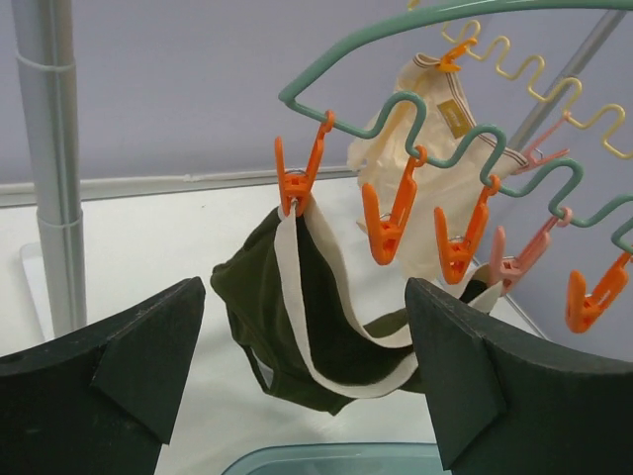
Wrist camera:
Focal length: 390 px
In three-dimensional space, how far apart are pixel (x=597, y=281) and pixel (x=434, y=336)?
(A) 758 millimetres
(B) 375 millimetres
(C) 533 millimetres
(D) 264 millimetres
A
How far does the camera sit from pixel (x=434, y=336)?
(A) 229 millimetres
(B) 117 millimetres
B
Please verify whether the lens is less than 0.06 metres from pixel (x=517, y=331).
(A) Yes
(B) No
B
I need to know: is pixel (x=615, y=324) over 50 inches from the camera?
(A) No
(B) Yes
A
